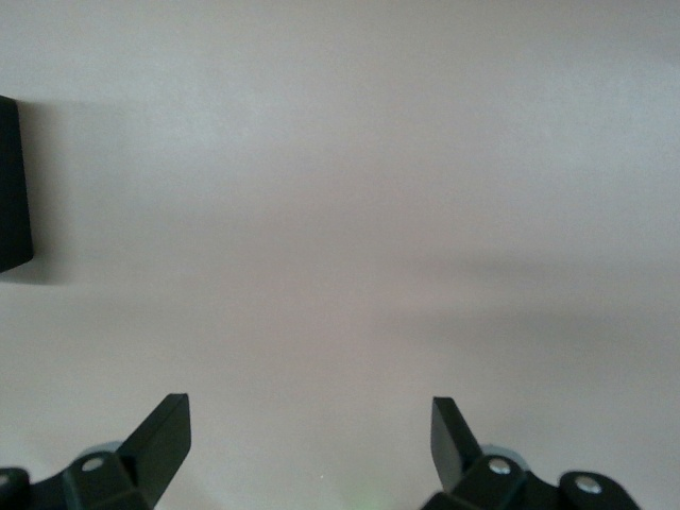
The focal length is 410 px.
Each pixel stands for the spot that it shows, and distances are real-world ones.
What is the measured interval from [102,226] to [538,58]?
62.0 cm

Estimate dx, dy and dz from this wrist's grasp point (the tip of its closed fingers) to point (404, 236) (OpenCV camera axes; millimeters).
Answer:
(95, -87, 398)

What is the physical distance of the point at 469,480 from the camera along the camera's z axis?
101 mm

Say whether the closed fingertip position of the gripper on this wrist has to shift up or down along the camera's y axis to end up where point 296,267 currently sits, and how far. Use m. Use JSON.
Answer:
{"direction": "up", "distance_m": 0.045}

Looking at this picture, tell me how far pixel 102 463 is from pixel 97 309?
58.1 cm

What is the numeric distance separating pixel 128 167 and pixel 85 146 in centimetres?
6.3

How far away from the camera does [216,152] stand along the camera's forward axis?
547 millimetres

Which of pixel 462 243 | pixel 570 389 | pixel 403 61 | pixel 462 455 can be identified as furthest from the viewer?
pixel 570 389

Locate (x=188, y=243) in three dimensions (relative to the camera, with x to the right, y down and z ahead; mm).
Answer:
(-217, -18, 577)

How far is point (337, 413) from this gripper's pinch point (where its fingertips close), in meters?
0.497

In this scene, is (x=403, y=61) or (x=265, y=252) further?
(x=265, y=252)

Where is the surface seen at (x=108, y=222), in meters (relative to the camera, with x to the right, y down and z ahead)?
(-0.329, -0.048, 0.575)

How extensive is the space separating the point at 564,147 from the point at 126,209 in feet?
1.949

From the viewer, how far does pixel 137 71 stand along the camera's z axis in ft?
1.734

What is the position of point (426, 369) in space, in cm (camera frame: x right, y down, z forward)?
(12.3, 16.6, 60.4)

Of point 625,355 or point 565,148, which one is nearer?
point 565,148

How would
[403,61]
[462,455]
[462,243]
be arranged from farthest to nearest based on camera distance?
[462,243]
[403,61]
[462,455]

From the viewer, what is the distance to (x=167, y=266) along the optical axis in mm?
586

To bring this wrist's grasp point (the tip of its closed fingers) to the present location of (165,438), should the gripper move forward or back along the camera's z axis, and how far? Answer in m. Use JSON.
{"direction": "back", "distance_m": 0.036}

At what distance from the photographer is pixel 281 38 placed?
20.20 inches

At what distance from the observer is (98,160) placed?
1.825 ft

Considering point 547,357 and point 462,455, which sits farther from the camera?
point 547,357

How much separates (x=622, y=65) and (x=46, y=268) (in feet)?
2.700

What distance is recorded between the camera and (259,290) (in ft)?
1.929

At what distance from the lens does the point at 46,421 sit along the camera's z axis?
0.651m

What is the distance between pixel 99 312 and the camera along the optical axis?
606mm

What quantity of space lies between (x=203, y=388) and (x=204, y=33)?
498 mm
